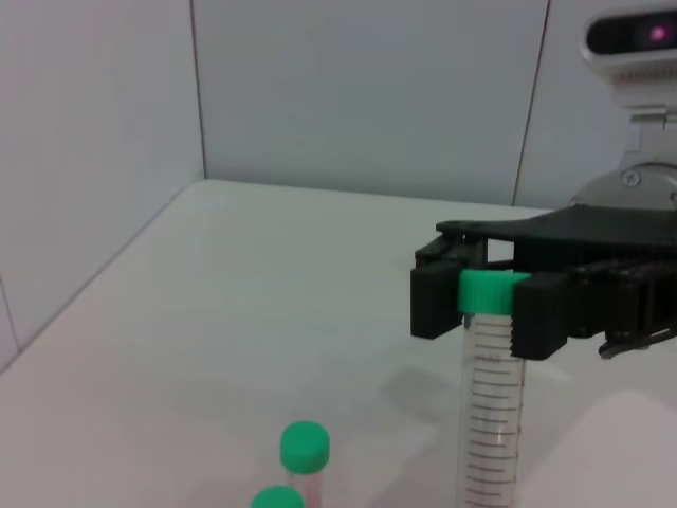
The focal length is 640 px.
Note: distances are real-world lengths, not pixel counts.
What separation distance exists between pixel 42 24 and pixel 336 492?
365 mm

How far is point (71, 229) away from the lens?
52.5cm

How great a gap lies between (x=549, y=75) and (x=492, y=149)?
0.10 m

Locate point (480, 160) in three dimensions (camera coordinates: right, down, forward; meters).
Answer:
(0.168, -0.108, 0.726)

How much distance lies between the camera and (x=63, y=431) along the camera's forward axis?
41.5cm

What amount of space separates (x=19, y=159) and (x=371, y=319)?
0.29 metres

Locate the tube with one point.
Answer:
(489,402)

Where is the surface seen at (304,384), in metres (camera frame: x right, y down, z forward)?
(-0.020, 0.092, 0.463)

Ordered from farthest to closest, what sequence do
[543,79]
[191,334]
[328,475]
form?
[543,79]
[191,334]
[328,475]

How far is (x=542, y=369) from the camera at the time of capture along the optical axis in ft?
1.61

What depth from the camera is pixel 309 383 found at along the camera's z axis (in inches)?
18.28

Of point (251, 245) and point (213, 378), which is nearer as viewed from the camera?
point (213, 378)

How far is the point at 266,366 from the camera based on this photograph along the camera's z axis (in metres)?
0.48

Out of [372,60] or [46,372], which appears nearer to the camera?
[46,372]

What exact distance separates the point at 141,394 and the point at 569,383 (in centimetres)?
30.9

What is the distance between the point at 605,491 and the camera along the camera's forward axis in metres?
0.40

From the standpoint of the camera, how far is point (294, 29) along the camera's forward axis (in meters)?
0.69

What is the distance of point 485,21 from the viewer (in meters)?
0.65
